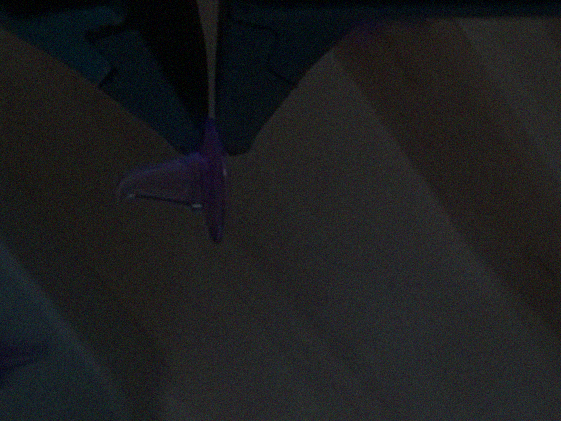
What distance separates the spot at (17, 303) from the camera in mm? The spot at (17, 303) sits about 210 mm away.
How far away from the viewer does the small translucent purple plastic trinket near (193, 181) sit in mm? I'd estimate 111 mm.
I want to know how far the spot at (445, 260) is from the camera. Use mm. About 222 mm.
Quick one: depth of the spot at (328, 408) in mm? About 230 mm from the camera.
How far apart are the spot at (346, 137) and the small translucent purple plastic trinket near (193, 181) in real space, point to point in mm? I get 111 mm.
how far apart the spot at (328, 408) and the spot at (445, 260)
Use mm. roughly 80 mm
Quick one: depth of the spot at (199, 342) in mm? 221 mm from the camera.
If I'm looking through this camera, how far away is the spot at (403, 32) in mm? Maybe 205 mm.
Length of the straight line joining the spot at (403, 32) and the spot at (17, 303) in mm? Looks like 185 mm.
